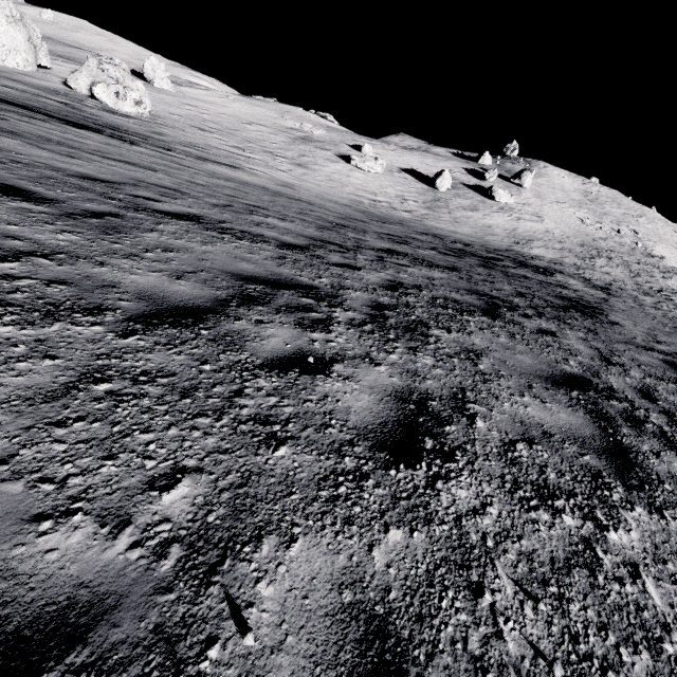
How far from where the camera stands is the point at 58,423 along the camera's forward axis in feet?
5.40

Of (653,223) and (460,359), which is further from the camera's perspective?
(653,223)

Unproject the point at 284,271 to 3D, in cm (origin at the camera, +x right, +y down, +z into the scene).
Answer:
(-81, -100, 503)

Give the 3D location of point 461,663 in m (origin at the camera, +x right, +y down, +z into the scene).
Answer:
(0.46, 1.22, 1.27)

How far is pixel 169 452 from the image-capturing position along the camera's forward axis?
1.70 metres

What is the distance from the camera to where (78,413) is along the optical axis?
173 cm

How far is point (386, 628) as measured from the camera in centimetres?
130

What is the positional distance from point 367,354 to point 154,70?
149 feet

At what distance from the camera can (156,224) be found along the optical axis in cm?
515

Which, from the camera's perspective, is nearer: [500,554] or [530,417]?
[500,554]

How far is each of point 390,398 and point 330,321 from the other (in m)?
1.40

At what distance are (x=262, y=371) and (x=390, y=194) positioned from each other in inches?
1339

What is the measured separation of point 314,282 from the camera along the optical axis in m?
5.00

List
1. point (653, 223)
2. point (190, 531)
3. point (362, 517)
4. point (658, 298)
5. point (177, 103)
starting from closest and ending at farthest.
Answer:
point (190, 531), point (362, 517), point (658, 298), point (177, 103), point (653, 223)

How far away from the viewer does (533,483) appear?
236 centimetres

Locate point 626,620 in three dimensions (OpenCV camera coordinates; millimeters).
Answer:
(1399, 1368, 1643)

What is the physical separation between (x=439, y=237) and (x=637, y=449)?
1848 cm

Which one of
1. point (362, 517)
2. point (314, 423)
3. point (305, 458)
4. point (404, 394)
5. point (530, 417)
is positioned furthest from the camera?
point (530, 417)

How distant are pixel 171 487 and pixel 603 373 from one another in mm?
6193

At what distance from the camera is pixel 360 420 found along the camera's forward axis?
7.86ft

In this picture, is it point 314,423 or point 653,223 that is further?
point 653,223

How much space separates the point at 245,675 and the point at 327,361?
7.02ft

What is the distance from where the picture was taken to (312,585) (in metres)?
1.35
